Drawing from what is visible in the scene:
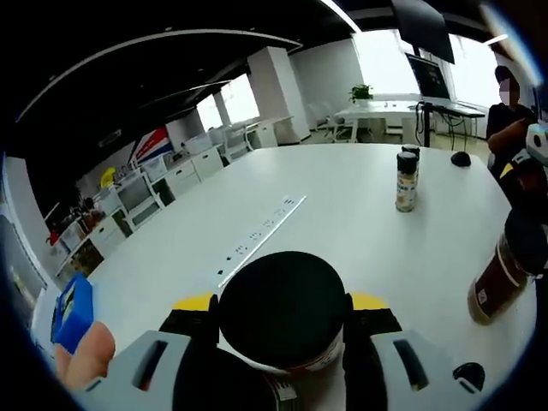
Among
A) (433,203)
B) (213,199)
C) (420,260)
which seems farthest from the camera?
(213,199)

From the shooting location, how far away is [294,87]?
361.4 cm

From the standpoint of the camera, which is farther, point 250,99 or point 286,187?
point 250,99

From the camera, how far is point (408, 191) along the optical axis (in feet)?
0.86

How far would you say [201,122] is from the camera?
19.774 feet

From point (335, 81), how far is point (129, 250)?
196.98 inches

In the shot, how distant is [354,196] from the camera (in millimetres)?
385

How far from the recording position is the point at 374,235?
27.4cm

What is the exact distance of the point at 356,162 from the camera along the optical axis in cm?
53.9

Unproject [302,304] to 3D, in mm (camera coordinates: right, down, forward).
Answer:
(13, 55, 93)

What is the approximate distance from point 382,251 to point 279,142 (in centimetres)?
412.6

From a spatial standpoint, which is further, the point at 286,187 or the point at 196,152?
the point at 196,152

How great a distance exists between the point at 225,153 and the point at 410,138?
8.912 feet

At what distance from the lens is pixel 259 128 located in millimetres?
2720

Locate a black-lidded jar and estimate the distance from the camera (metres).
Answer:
(282, 312), 0.092 metres

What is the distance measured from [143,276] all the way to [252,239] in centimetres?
31.1

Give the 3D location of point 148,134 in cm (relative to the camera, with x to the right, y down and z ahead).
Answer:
(-554.2, -309.3, 565.7)

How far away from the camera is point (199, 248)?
38.1cm
